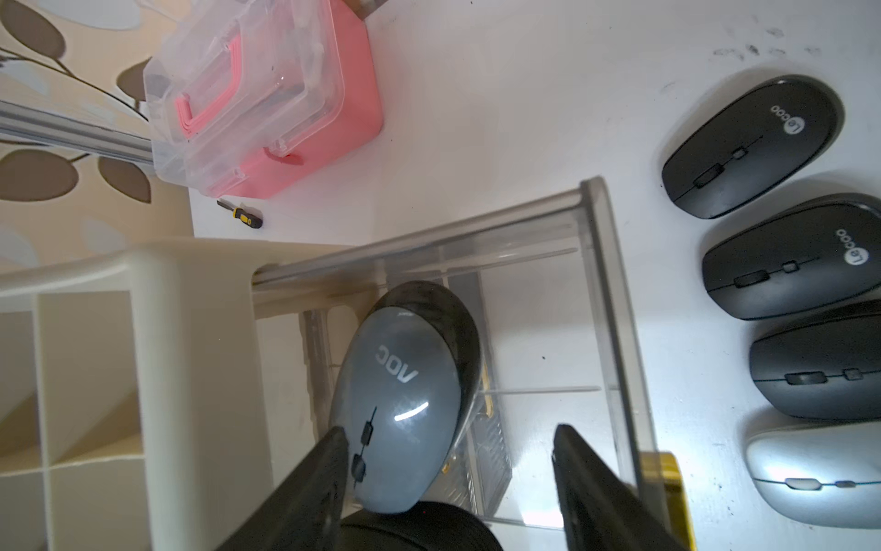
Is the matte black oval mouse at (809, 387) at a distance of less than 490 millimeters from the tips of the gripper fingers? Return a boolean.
True

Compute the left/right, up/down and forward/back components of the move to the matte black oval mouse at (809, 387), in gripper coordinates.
223 millimeters right, 56 millimeters down and 79 millimeters forward

